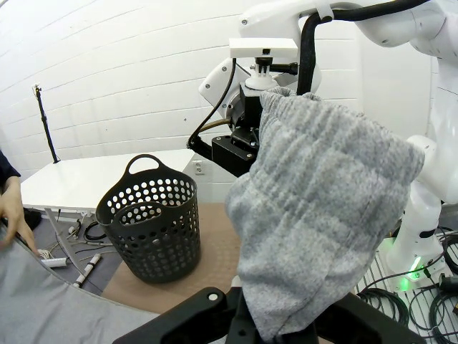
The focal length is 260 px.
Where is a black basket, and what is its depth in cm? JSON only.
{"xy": [140, 231], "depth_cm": 45.9}
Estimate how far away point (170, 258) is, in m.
0.530
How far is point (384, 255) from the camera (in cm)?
70.4
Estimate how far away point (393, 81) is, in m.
1.334
